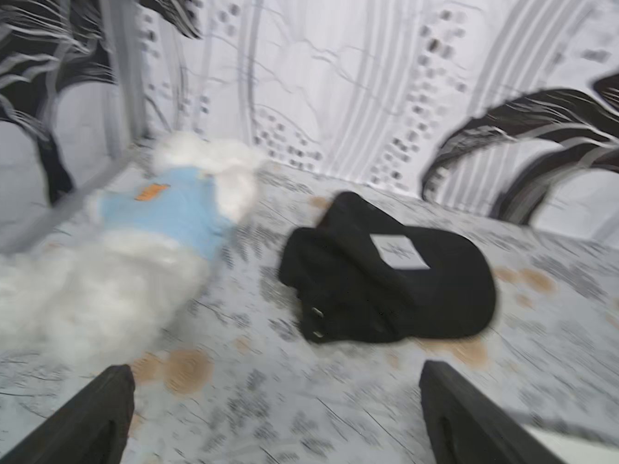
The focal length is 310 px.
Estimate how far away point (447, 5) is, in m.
0.41
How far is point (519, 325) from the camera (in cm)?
34.2
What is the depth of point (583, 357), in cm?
32.1
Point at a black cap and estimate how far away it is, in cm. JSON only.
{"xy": [369, 302], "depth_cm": 30.4}
